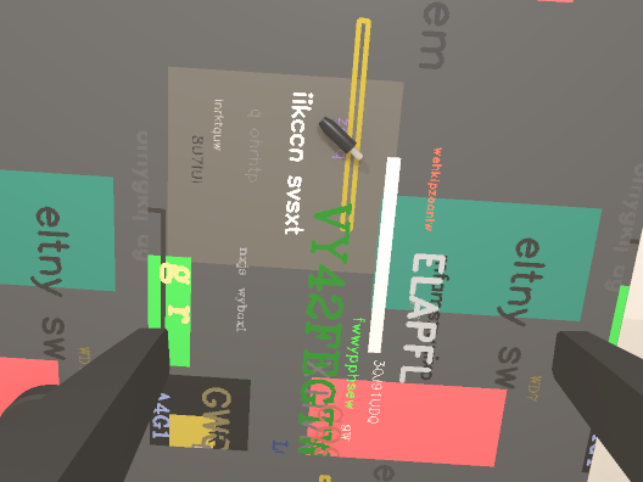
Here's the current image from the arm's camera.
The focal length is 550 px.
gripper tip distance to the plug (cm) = 30.1
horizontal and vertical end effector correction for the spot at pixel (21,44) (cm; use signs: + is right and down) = (-23.0, -9.4)
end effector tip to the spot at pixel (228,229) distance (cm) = 32.3
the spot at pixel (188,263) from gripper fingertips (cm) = 33.8
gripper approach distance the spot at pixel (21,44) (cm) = 31.5
